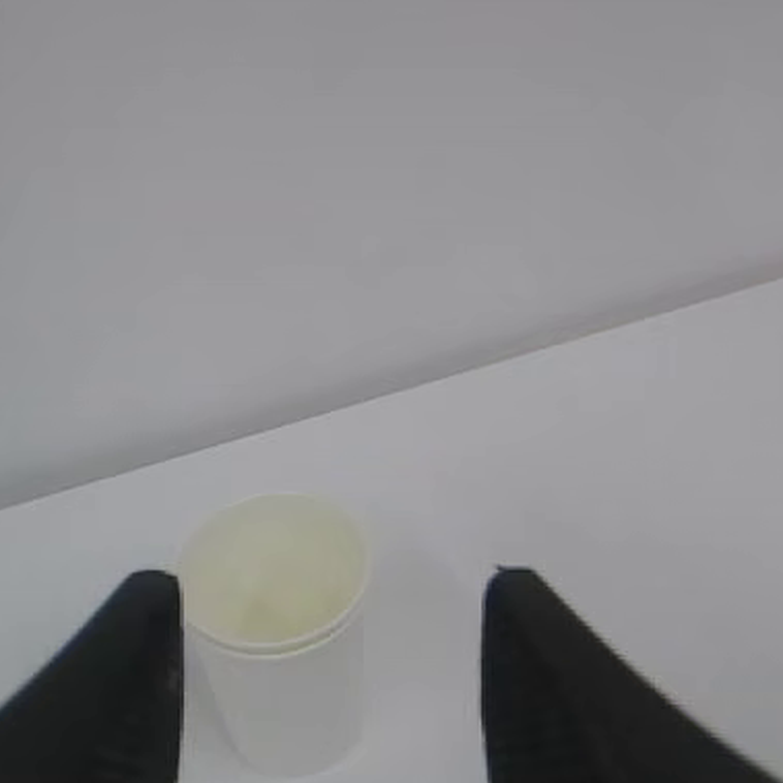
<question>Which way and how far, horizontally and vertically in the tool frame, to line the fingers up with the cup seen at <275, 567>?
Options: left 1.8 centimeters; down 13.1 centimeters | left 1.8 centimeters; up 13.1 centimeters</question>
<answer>left 1.8 centimeters; down 13.1 centimeters</answer>
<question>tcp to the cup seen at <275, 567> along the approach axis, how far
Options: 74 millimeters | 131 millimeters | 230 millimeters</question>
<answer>230 millimeters</answer>
